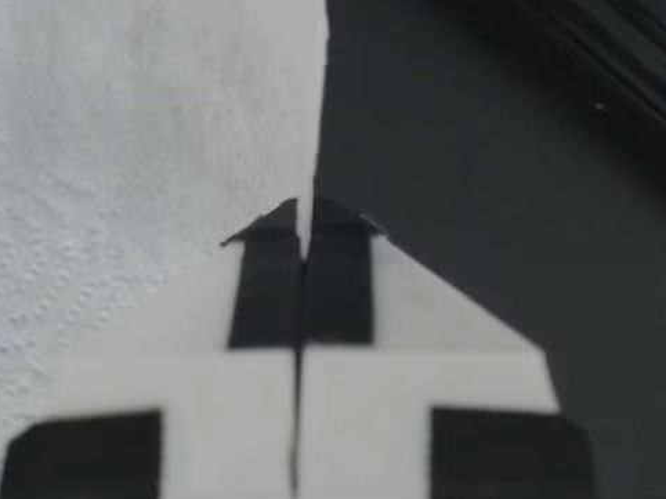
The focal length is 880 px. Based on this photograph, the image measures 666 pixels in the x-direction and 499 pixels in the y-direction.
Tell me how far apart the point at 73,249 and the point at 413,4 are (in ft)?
0.403

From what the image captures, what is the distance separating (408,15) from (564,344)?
0.101 metres

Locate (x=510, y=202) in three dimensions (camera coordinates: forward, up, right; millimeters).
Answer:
(247, 13, 49)

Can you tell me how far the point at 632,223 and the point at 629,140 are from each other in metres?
0.025

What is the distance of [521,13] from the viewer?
0.252 meters

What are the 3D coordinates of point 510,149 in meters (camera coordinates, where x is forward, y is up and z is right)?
(0.251, 0.028, 0.050)

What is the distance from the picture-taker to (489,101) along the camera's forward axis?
251mm

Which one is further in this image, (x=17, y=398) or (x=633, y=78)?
(x=633, y=78)

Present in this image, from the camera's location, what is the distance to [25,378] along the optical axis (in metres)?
0.184

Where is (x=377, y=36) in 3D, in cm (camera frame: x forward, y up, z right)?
(24.1, 5.8, 1.2)

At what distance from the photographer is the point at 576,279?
251 millimetres

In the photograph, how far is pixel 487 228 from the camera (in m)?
0.243

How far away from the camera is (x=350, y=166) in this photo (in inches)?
9.07

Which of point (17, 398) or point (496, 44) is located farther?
point (496, 44)

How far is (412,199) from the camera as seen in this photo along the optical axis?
0.773ft

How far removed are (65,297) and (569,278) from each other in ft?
0.458

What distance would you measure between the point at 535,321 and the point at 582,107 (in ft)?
0.223

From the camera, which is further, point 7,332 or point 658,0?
point 658,0

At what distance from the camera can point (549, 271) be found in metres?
0.248

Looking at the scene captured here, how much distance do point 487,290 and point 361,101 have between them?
61 millimetres

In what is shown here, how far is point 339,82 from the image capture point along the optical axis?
0.233 meters
